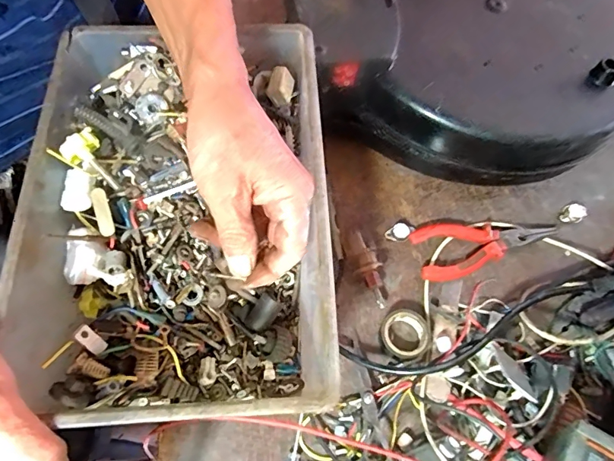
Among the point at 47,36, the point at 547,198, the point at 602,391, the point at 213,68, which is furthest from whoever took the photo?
the point at 547,198

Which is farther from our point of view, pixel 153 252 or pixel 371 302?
pixel 371 302

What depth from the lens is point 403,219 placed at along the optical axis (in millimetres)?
456

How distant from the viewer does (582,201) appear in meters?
0.477

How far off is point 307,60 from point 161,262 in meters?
0.197

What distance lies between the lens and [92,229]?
12.85 inches

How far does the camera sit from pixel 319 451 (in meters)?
0.358

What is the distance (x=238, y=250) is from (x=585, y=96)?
353 millimetres

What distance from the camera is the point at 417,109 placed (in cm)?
38.9

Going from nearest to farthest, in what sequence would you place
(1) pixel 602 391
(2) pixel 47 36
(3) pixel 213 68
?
1. (3) pixel 213 68
2. (2) pixel 47 36
3. (1) pixel 602 391

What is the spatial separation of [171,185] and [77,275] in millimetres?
93

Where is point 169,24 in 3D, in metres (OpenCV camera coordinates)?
(-0.093, -0.139, 0.297)

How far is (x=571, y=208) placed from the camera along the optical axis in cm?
45.9

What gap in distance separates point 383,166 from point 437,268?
135 mm

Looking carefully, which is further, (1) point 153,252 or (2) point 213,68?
(1) point 153,252

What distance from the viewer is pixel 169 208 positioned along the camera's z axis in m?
0.340

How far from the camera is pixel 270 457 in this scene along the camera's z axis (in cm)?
35.6

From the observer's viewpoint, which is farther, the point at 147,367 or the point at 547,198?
the point at 547,198

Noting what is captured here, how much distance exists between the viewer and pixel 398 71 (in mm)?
404

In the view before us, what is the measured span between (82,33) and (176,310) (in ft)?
0.770

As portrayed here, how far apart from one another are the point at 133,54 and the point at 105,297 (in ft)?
0.627

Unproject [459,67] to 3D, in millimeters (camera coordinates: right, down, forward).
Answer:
(143, -153, 412)

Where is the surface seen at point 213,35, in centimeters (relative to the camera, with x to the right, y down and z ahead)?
(-5.8, -12.1, 27.2)
